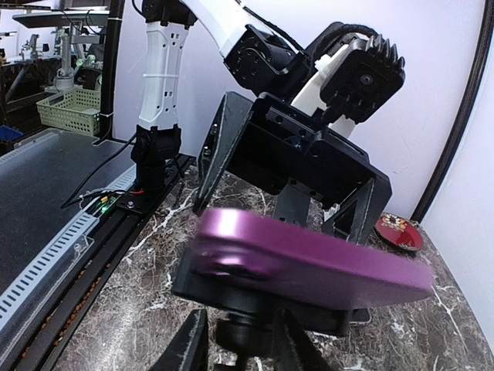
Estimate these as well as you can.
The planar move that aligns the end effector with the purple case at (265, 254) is one centimetre right and five centimetres up.
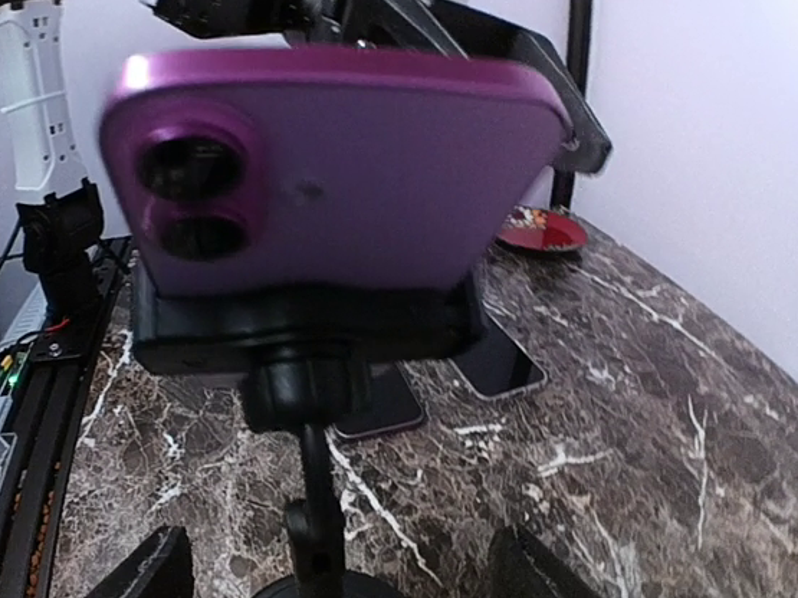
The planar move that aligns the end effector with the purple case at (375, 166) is one centimetre right and seven centimetres up.
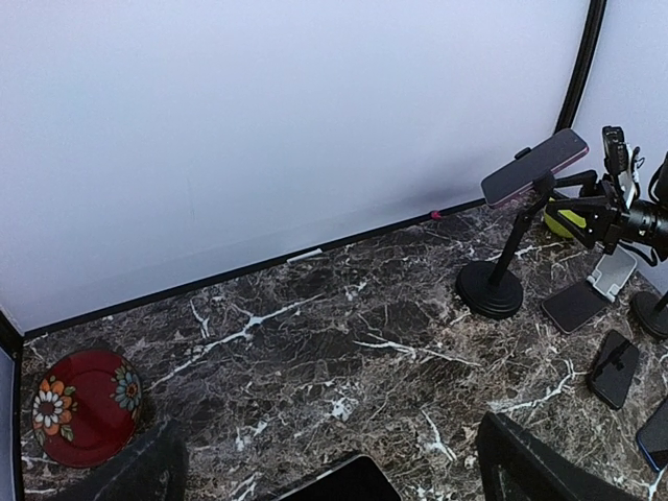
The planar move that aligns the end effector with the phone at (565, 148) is twenty-eight centimetres right and six centimetres up.
